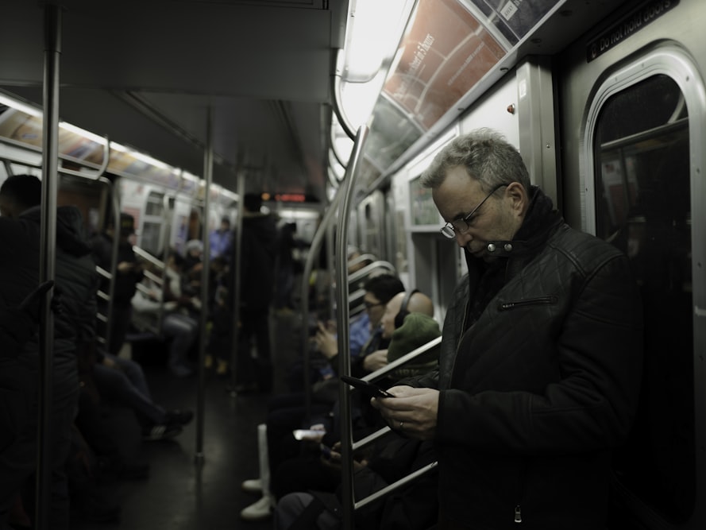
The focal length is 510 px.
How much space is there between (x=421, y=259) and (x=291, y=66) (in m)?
2.40

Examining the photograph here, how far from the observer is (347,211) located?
1698 millimetres

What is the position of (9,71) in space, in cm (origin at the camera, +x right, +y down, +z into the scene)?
(-154, -87, 228)

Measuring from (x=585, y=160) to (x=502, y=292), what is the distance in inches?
25.4

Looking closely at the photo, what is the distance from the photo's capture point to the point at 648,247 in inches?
52.9

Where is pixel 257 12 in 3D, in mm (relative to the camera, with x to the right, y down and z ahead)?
(-321, -852, 1714)

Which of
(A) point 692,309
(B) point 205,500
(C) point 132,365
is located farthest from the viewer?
(C) point 132,365

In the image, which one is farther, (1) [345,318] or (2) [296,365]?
(2) [296,365]

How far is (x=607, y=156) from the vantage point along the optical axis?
4.98 feet

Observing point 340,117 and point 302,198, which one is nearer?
point 340,117

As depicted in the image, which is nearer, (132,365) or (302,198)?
(132,365)

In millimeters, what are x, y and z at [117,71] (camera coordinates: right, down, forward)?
(-1083, -893, 2349)

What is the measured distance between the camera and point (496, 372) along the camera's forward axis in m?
1.23

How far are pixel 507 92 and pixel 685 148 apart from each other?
2.96ft

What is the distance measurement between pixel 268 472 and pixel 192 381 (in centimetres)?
327

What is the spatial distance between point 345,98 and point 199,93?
0.94 meters

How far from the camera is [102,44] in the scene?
2032 millimetres

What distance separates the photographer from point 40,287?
5.82 feet

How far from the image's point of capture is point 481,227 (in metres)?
1.39

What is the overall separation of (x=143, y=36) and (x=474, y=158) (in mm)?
1391

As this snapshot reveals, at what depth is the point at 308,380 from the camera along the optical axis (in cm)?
337

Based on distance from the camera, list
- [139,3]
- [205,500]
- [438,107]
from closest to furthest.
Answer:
[139,3] → [438,107] → [205,500]

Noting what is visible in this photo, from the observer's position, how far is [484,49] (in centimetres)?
194
